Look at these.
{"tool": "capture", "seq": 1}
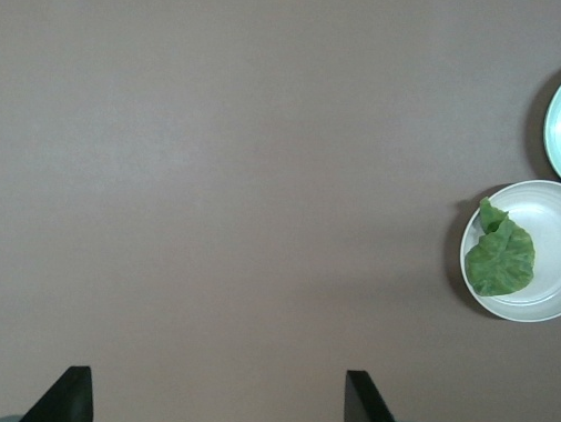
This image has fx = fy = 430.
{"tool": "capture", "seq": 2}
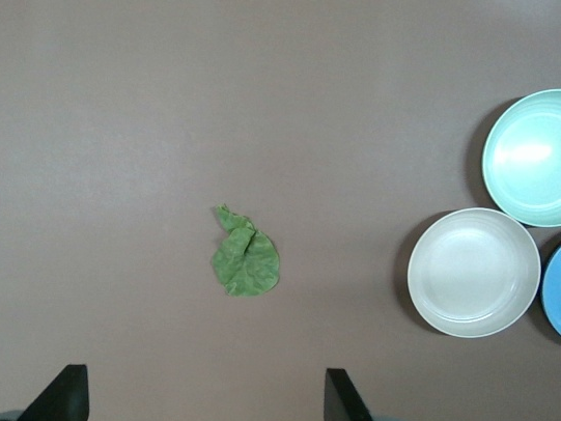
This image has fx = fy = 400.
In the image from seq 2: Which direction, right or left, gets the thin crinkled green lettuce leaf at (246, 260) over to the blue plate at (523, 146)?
Right.
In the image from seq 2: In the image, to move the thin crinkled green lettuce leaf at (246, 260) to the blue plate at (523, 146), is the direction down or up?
Up.
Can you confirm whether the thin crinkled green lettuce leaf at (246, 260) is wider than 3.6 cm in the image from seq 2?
Yes.
